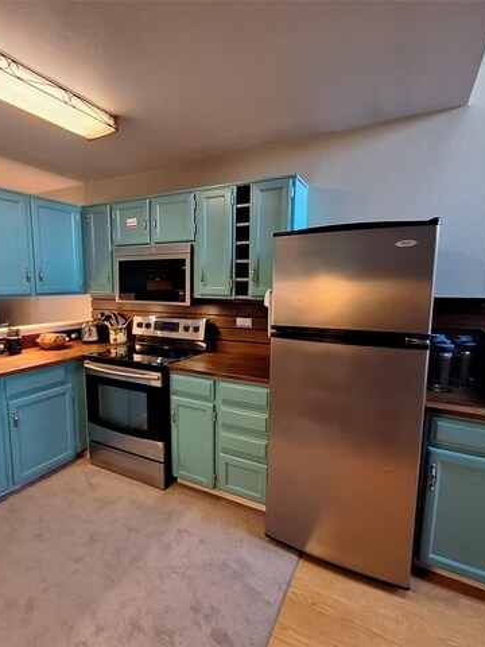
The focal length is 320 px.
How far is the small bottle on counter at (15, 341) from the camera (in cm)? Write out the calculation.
Edge pixels: (13, 327), (14, 354)
True size ≈ 22.7 cm
Apparent size = √((14 - 13)² + (354 - 327)²) = 27 px
Depth = focal length · true size / apparent size = 320 · 22.7 / 27 = 269.0 cm
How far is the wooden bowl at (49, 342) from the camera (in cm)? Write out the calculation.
Edge pixels: (35, 340), (68, 340)
True size ≈ 29.4 cm
Apparent size = 68 - 35 = 33 px
Depth = focal length · true size / apparent size = 320 · 29.4 / 33 = 285.1 cm
